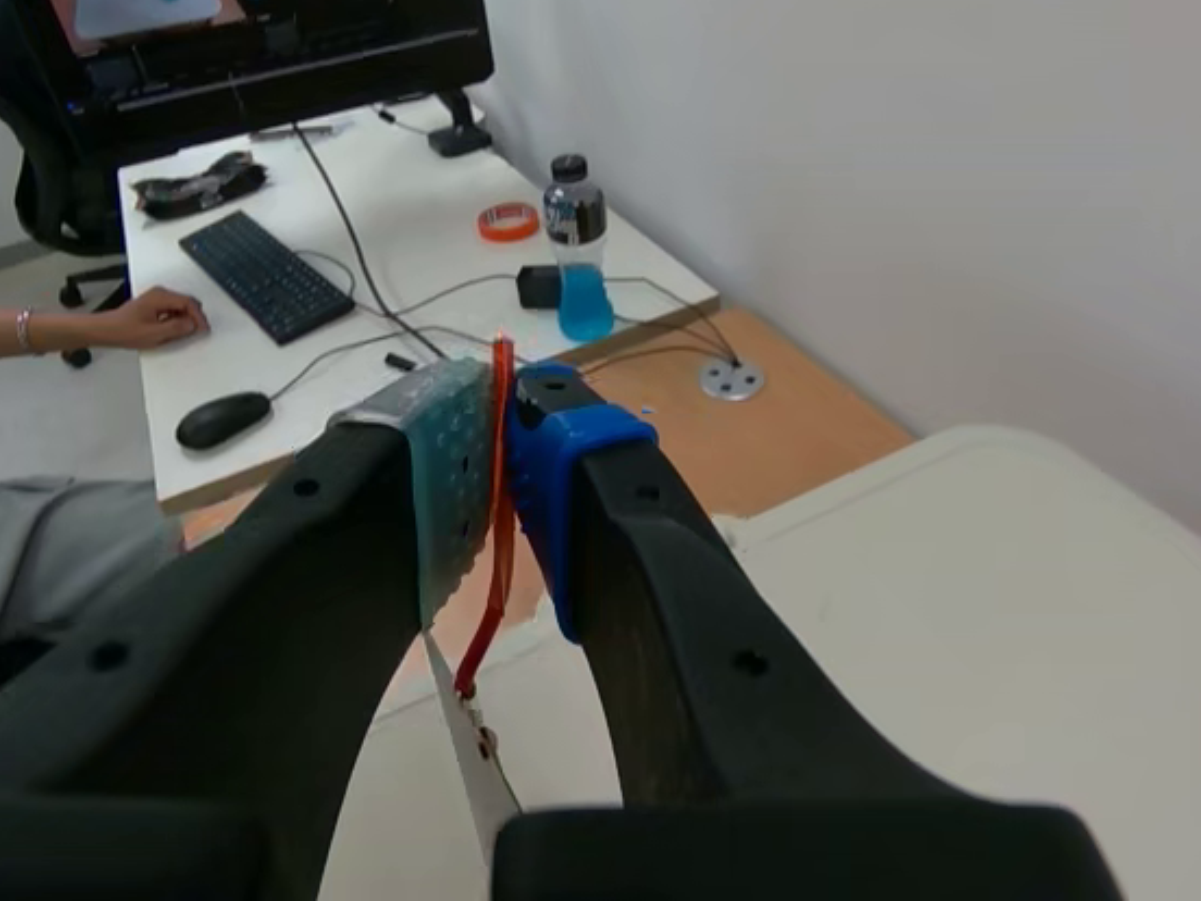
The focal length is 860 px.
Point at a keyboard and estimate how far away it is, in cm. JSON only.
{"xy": [246, 260], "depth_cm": 127.9}
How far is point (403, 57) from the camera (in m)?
1.288
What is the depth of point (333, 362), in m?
1.065
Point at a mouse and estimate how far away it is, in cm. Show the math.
Location: (227, 416)
Edge pixels: (178, 441), (266, 397)
Size in the image = sqrt((266 - 178)^2 + (441 - 397)^2) = 98 px
True size: about 10.6 cm
Distance = focal length * true size / size in the image = 860 * 10.6 / 98 = 93.0 cm
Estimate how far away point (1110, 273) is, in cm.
61.1
